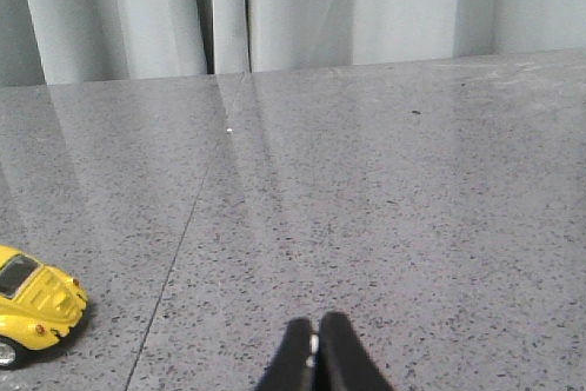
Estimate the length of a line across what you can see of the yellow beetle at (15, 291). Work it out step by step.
Physical size ≈ 5.0 cm
Opposite edges: (15, 250), (15, 366)
Size in the image = 366 - 250 = 116 px
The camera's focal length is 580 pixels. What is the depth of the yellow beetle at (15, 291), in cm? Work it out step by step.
Depth = focal length · physical size / size in the image = 580 · 5.0 / 116 = 25.0 cm
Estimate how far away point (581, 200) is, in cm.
33.9
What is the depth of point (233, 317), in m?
0.262
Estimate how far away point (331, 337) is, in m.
0.101
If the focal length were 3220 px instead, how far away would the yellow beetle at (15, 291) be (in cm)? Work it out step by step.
Depth = focal length · physical size / size in the image = 3220 · 5.0 / 116 = 138.8 cm
